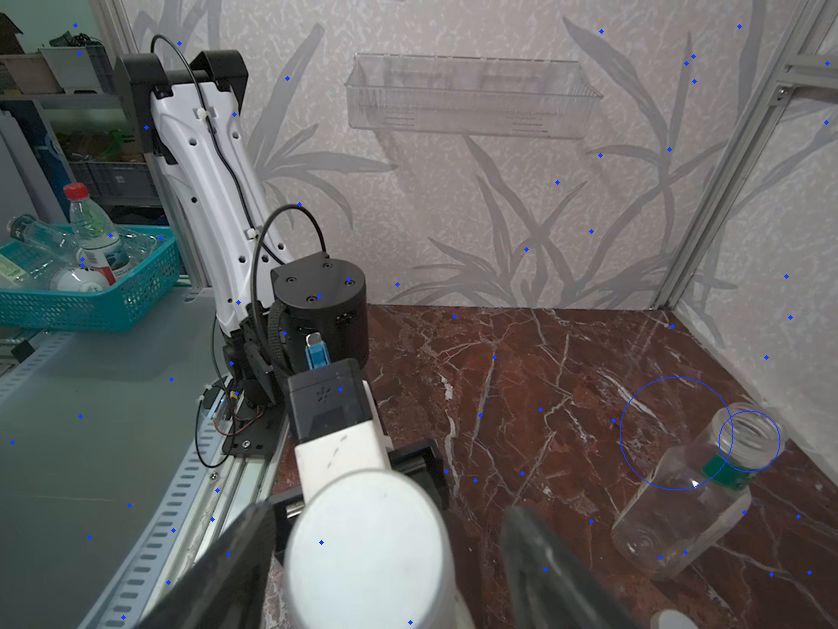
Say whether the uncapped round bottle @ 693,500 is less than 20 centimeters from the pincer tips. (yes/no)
no
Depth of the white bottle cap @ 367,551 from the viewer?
8.0 centimeters
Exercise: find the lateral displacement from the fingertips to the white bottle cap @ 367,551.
left by 0.5 centimeters
